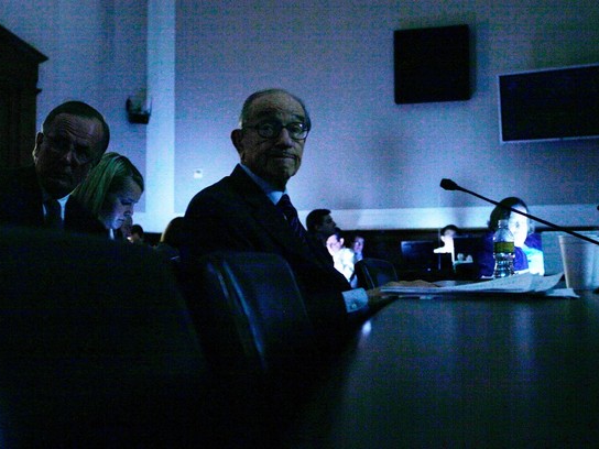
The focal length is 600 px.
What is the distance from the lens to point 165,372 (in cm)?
56

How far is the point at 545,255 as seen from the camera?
2584 mm

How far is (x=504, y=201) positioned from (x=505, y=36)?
263 cm

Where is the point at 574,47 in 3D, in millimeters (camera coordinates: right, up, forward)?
(2473, 1591, 5359)

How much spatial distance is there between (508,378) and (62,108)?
1910 millimetres

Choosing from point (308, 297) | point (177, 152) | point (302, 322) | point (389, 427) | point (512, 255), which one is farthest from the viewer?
point (177, 152)

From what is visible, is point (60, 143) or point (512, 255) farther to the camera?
point (512, 255)

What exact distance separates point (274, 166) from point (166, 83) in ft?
15.2

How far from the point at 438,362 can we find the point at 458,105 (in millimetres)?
5301

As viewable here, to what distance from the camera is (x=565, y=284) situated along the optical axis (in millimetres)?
2063

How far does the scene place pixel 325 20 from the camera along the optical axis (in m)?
5.99

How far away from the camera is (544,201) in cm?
529

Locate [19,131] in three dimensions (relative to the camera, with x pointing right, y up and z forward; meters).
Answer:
(-2.37, 0.79, 5.05)

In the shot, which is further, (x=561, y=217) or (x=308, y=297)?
(x=561, y=217)

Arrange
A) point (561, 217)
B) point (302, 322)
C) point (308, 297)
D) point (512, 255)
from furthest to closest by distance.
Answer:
point (561, 217), point (512, 255), point (308, 297), point (302, 322)

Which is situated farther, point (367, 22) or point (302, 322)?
point (367, 22)

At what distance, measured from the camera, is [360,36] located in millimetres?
5886

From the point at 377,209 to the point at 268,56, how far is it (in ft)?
6.37

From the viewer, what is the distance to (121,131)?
6242mm

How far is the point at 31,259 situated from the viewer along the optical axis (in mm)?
458

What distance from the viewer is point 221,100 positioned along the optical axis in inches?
243

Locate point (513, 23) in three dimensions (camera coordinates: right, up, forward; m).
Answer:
(1.98, 1.86, 5.51)

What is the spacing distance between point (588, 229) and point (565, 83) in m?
1.29
